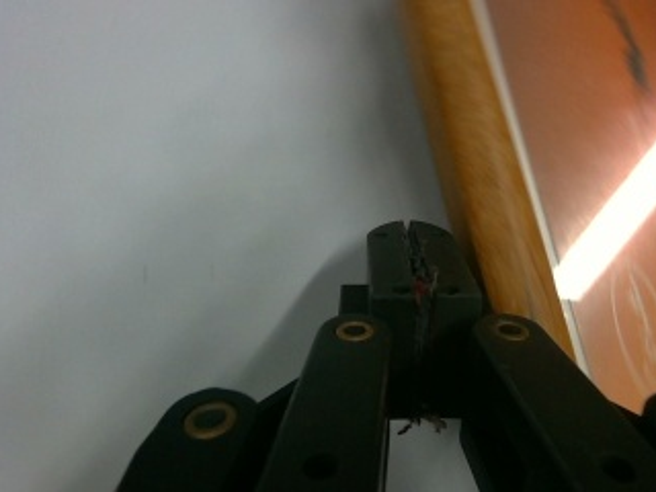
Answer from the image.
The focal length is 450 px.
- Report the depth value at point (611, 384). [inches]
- 3.7 inches
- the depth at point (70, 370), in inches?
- 4.2 inches
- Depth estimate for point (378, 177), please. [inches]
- 4.9 inches
